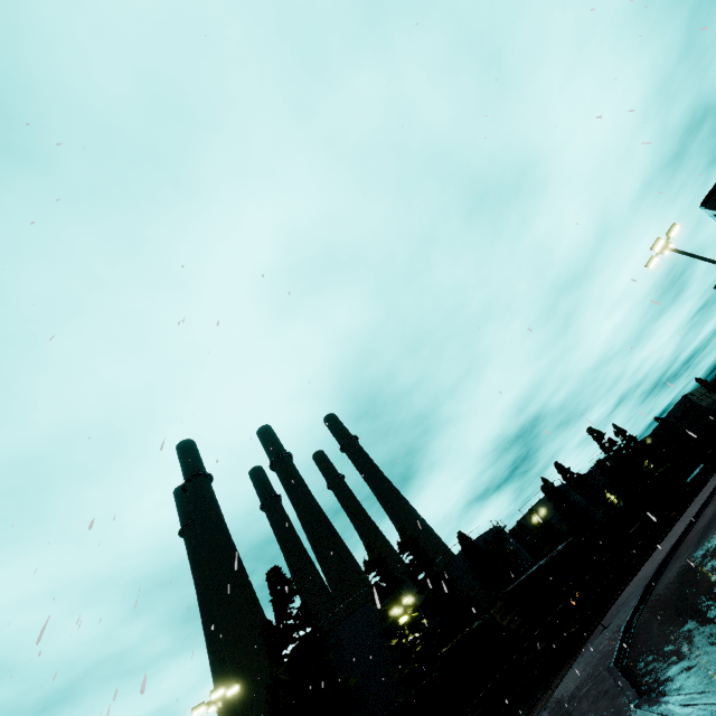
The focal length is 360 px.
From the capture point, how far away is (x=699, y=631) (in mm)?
10820

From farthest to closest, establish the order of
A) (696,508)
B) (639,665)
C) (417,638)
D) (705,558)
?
(696,508) > (417,638) > (705,558) > (639,665)

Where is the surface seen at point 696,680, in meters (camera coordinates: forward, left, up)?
(8.58, -8.11, -7.73)

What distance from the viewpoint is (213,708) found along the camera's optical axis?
19.9m

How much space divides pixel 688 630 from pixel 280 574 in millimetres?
32011

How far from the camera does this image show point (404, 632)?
31094 millimetres

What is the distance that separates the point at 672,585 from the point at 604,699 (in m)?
10.7

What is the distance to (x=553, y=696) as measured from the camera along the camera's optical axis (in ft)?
61.8

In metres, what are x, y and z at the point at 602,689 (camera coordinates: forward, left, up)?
(12.77, -8.72, -11.83)

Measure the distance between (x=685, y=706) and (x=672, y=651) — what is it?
5.72m

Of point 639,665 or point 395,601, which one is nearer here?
point 639,665

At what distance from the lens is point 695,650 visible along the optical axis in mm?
10000

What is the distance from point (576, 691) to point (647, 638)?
3.89 metres

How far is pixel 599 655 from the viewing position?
17812 mm

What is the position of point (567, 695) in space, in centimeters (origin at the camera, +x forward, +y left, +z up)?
(1638, -959, -1543)

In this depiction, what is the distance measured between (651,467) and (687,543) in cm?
6050

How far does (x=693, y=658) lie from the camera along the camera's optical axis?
971cm

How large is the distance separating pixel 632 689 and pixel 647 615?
1056cm

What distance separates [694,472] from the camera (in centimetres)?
5241

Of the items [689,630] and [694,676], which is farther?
[689,630]

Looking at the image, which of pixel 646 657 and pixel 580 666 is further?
pixel 580 666

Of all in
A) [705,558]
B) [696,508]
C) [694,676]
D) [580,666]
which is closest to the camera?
[694,676]

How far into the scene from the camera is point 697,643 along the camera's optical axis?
33.6ft
